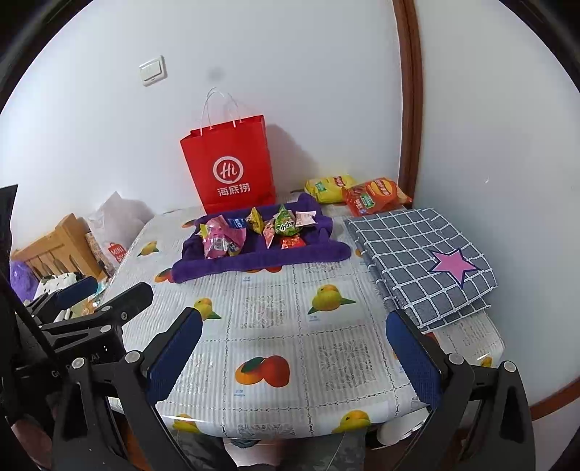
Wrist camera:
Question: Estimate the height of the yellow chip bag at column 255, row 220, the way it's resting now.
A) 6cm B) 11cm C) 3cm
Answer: A

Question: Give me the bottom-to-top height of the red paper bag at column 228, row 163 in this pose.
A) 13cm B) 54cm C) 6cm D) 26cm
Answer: D

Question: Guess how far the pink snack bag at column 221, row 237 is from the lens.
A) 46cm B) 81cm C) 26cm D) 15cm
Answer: A

